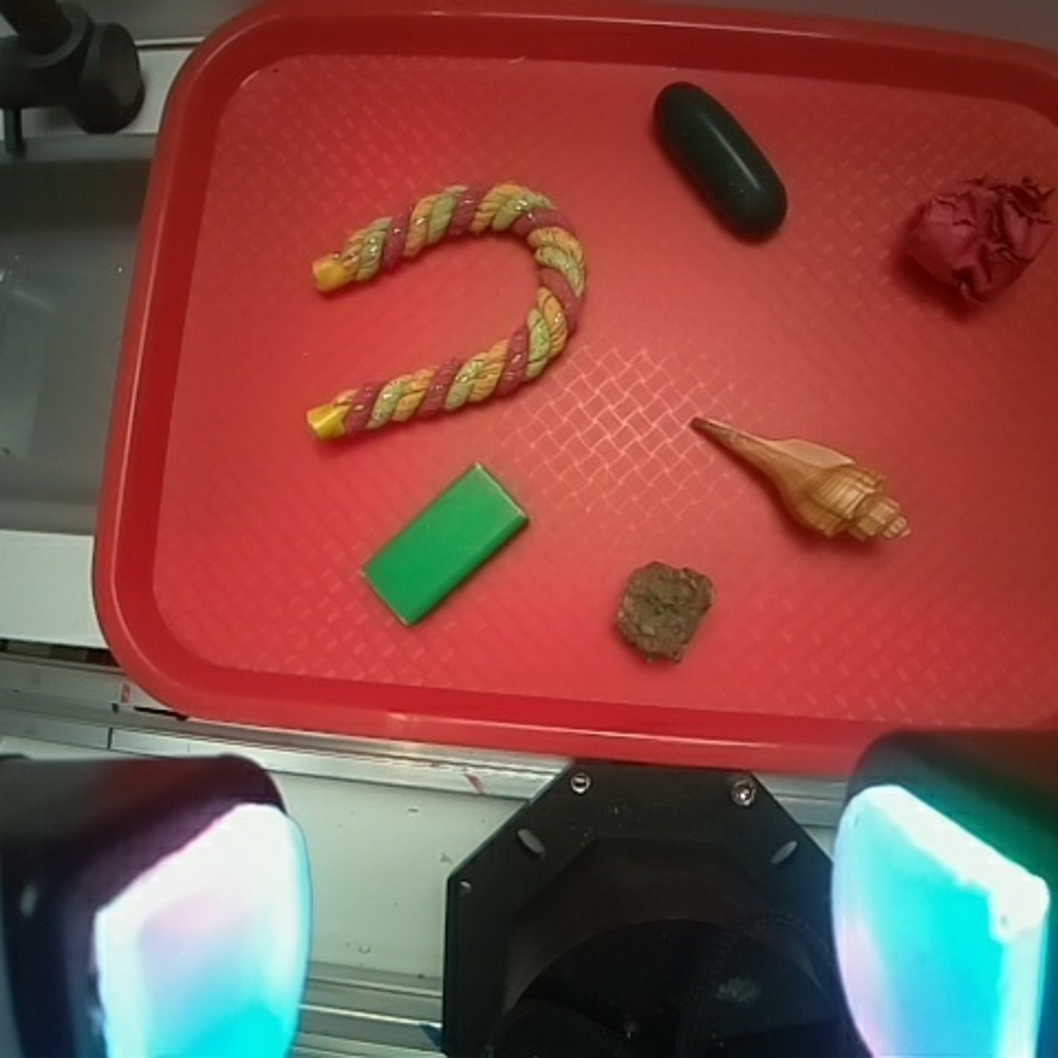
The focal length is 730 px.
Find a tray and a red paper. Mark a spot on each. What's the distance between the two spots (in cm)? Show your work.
Tray: at (605, 688), depth: about 28.1 cm
Red paper: at (973, 236), depth: about 26.4 cm
Difference across the image: about 22.1 cm
Depth difference = 28.1 - 26.4 = 1.7 cm
Distance = sqrt(difference across the image^2 + depth difference^2) = sqrt(22.1^2 + 1.7^2) = 22.2 cm
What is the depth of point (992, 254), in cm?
26.3
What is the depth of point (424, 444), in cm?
29.4
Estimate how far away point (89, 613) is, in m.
0.310
